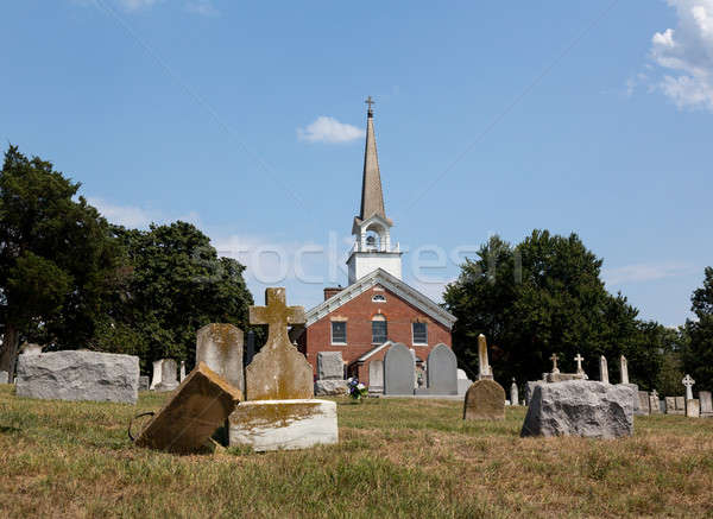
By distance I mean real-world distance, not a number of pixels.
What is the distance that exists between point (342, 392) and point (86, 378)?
43.3 ft

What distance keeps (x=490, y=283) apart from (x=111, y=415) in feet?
157

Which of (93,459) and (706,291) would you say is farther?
(706,291)

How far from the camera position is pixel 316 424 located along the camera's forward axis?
27.0 ft

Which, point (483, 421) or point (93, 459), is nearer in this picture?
point (93, 459)

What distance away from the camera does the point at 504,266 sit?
2136 inches

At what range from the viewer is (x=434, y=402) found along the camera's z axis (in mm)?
23125

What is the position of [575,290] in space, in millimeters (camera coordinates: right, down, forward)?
(16836, 2373, 50031)

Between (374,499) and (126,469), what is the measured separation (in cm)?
236

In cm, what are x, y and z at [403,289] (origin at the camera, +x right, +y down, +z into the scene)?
(345, 219, 4794)

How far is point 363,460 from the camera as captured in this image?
6941mm

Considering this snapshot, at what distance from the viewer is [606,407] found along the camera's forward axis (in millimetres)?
9969

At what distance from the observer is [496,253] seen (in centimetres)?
5784

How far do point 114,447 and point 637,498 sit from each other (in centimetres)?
559

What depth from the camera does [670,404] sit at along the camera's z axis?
3077cm

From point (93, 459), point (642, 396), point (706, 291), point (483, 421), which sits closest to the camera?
point (93, 459)

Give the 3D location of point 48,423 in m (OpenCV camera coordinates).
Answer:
(-4.21, 2.24, 8.90)

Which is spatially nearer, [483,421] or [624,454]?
[624,454]

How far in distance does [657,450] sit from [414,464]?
347cm

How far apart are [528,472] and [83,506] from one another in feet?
14.9

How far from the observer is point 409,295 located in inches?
1890

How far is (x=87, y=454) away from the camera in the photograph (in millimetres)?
6734

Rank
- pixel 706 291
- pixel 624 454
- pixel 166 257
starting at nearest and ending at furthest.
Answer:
pixel 624 454
pixel 166 257
pixel 706 291
